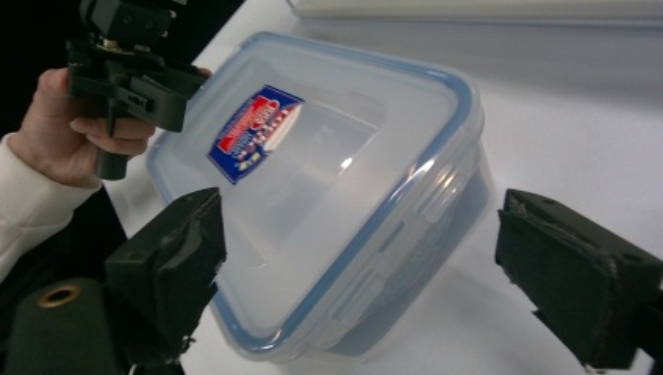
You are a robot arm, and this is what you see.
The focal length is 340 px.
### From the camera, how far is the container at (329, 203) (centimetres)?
12.1 centimetres

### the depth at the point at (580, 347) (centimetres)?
6.9 centimetres

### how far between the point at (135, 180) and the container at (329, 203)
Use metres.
0.332 metres

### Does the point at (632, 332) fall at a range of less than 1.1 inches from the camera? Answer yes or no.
No

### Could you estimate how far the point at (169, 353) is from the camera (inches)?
2.6 inches

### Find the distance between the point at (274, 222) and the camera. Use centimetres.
13.1 centimetres

